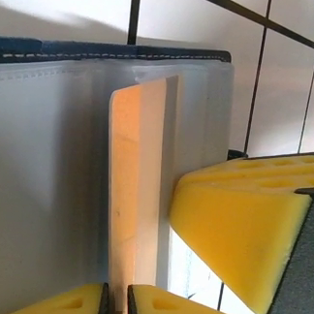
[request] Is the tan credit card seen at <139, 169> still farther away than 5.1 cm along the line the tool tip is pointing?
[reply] nope
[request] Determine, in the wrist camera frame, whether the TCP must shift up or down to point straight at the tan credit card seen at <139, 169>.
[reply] up
